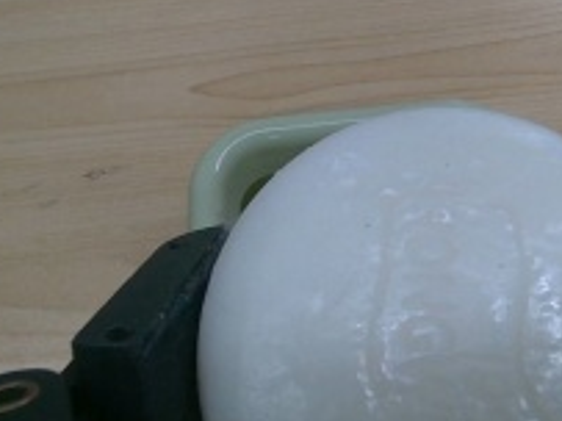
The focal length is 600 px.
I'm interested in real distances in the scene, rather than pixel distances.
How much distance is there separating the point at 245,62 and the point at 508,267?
15.3cm

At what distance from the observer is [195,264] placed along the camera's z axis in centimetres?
8.4

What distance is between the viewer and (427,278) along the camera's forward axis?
0.067 meters

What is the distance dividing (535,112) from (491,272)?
0.138 metres

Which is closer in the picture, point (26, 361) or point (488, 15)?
point (26, 361)

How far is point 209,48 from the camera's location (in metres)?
0.208

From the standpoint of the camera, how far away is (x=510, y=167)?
7.3 cm

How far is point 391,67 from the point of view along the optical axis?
0.648ft

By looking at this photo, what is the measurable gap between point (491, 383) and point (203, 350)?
3.5cm

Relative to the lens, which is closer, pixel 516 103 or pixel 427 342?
pixel 427 342

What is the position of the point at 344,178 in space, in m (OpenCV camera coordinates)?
(0.008, -0.004, 0.078)

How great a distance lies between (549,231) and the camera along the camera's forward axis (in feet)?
0.222

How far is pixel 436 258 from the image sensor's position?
6.8cm

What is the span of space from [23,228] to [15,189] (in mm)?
14

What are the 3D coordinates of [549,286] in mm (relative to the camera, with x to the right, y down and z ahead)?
(30, 9, 64)

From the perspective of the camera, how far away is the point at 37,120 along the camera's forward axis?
0.203 meters

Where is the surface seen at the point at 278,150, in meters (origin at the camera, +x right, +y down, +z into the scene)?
(0.000, -0.015, 0.156)

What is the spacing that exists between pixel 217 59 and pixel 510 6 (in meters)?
0.103

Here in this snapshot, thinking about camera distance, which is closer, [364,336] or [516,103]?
[364,336]

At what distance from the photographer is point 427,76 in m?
0.195

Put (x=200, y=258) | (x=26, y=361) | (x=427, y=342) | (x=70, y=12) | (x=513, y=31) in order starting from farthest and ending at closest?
(x=70, y=12)
(x=513, y=31)
(x=26, y=361)
(x=200, y=258)
(x=427, y=342)

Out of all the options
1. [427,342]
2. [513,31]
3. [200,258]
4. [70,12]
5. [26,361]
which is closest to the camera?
[427,342]

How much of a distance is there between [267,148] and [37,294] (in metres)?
0.079
